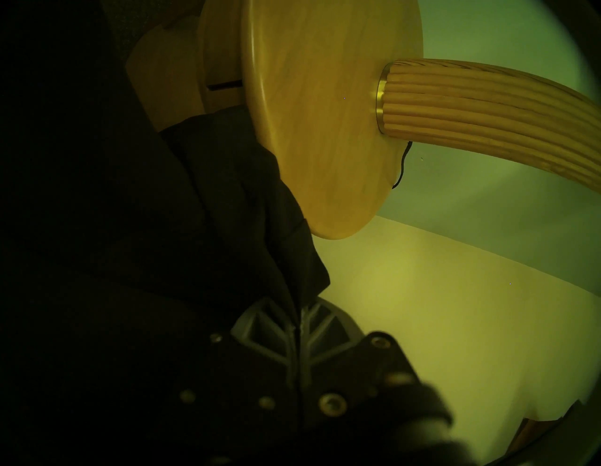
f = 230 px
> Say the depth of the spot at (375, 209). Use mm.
about 441mm
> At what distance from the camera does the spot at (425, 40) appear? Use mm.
about 469mm
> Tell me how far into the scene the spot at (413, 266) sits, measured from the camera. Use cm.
about 99.9cm
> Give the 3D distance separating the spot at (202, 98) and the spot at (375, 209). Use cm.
about 34.6cm
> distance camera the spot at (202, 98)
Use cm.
about 24.0cm
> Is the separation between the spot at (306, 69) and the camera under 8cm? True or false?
false
